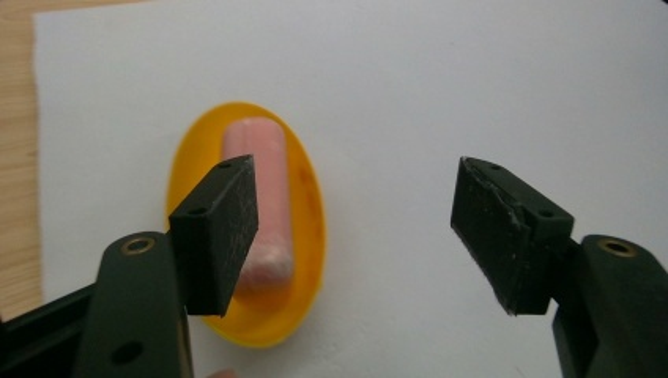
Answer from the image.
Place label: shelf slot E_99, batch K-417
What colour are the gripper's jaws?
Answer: Black
What is the depth value of the yellow dish at 309,208 (millimeters)? Leave out the unit.
Answer: 182
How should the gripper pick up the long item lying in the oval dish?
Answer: Close the jaws gently across its narrow sides so it isn't squashed, then lift it straight up.
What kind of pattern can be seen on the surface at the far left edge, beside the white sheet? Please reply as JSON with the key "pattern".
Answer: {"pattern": "wood grain"}
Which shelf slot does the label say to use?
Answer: The label says to use shelf slot E_99.
Quick one: point 501,322 nearer the lens than point 460,19?
Answer: yep
